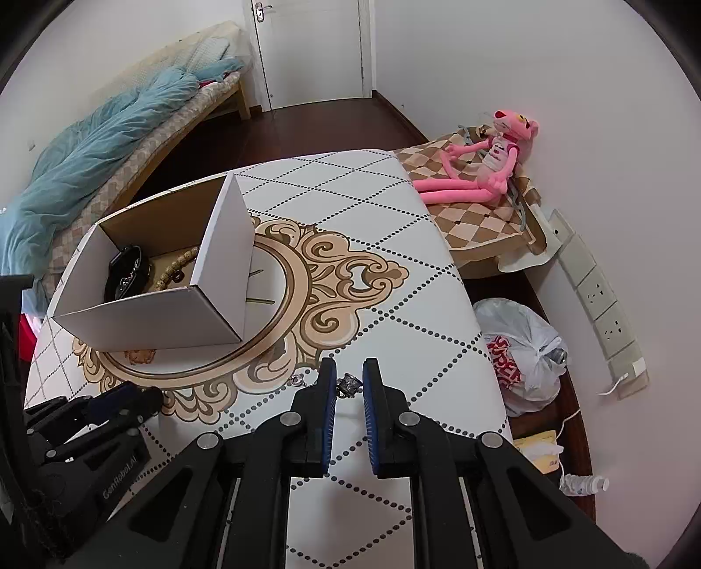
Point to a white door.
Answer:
[311, 53]

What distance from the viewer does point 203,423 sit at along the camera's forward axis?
0.153 metres

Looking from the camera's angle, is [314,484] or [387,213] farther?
[387,213]

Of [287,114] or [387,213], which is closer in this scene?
[387,213]

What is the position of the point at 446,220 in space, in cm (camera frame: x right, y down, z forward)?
(22.8, -18.1, 58.7)

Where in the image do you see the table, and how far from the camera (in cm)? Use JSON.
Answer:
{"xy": [394, 307], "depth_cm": 19.8}

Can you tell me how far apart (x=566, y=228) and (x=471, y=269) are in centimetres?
26.2

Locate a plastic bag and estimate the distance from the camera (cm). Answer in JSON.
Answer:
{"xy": [522, 350], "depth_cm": 43.1}

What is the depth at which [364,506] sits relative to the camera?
0.123 m

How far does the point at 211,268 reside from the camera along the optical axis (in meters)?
0.148

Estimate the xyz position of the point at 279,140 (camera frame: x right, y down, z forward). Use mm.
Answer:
(-417, -953, 1404)

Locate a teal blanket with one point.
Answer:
(88, 158)

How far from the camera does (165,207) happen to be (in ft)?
0.663

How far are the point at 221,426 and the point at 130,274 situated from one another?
202 millimetres

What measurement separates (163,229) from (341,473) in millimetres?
266

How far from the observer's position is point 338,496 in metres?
0.127

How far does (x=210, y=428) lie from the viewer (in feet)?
0.497

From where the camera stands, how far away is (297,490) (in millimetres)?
130

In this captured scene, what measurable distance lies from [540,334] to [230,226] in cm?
57.4

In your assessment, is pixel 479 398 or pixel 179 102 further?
pixel 179 102

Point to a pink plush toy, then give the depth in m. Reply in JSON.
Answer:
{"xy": [486, 162], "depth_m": 0.563}

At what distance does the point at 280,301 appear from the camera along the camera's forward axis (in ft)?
0.677
